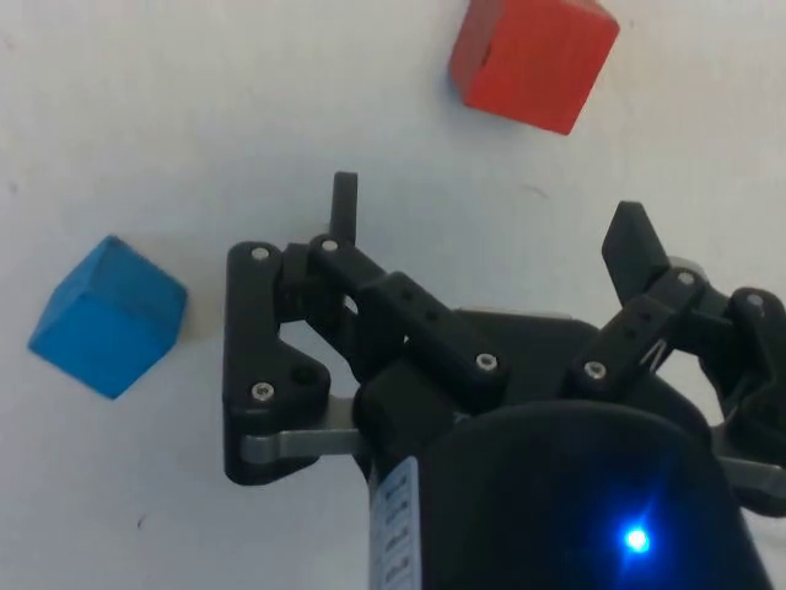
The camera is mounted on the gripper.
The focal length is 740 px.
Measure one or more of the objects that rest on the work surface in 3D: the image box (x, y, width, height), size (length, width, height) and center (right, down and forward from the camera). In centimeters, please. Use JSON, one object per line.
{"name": "blue cube", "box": [29, 236, 158, 162], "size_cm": [5.2, 5.1, 5.2], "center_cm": [-14.2, 0.9, 37.9]}

